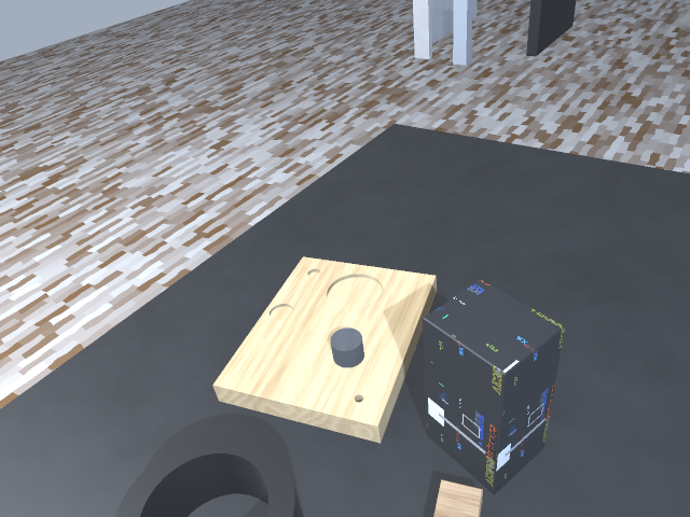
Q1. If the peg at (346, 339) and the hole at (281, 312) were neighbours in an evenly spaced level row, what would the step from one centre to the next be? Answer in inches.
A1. 3.4 inches

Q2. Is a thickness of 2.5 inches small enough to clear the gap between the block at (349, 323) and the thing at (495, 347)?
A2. no

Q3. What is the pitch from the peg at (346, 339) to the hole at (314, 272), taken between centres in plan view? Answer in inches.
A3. 4.7 inches

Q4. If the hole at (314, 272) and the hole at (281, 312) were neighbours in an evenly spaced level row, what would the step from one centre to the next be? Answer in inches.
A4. 2.4 inches

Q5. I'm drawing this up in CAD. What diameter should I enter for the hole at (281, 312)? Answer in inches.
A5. 0.9 inches

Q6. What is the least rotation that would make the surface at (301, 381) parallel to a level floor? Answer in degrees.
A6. 0 deg

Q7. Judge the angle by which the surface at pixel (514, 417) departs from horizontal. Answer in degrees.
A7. 90 deg

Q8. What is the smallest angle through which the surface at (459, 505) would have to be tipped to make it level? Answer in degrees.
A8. 0 deg

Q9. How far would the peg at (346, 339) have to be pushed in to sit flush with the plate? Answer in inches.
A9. 0.8 inches

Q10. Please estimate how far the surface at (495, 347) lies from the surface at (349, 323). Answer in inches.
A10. 7.4 inches

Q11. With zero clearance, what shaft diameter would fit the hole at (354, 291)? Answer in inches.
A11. 2.1 inches

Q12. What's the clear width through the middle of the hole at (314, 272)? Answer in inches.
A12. 0.5 inches

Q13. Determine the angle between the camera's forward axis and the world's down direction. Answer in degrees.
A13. 54 deg

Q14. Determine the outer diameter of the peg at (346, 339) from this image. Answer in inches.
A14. 1.0 inches

